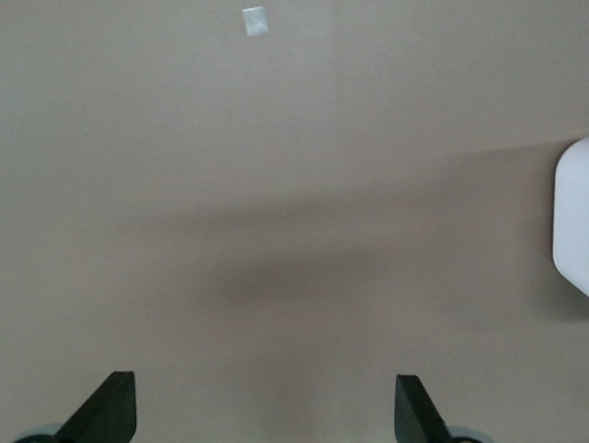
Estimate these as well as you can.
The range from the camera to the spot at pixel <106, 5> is 50.7 centimeters.
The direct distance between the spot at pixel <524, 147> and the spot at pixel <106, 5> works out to 53.9 centimeters.
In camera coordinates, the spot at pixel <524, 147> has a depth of 55.5 centimeters.
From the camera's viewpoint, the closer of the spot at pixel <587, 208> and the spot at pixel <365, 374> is the spot at pixel <587, 208>.
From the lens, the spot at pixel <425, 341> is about 62.7 centimeters away.
